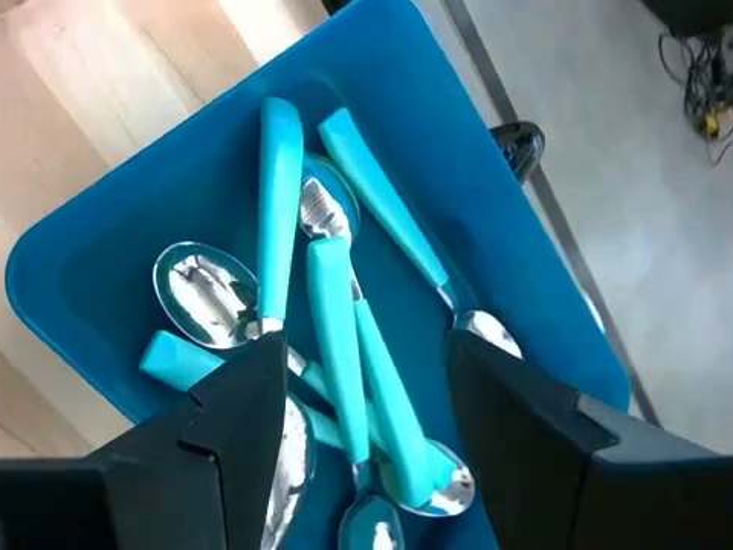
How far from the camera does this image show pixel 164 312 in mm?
210

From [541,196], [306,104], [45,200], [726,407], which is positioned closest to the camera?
[45,200]

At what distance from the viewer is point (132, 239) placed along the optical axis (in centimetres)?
20.3

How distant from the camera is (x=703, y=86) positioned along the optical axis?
2325 mm

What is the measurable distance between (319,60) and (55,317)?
16.5 centimetres

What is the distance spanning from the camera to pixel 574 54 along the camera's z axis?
182.8 centimetres

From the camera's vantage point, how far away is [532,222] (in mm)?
251

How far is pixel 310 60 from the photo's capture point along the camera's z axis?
0.782 feet

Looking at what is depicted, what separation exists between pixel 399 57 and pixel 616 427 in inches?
7.82

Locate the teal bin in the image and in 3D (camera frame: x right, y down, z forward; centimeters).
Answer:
(75, 262), at (-11.6, -0.5, 19.1)

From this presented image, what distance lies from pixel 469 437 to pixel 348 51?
0.643 feet

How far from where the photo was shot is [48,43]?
18.9 centimetres

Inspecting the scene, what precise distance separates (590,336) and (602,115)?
190.9 cm

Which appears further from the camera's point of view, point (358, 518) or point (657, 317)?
point (657, 317)

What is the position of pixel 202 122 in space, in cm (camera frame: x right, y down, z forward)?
(-6.4, -6.0, 19.1)

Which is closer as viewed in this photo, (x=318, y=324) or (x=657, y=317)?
(x=318, y=324)

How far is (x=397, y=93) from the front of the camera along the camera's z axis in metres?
0.244

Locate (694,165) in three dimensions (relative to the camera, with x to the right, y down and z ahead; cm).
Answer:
(144.4, -48.3, 229.0)
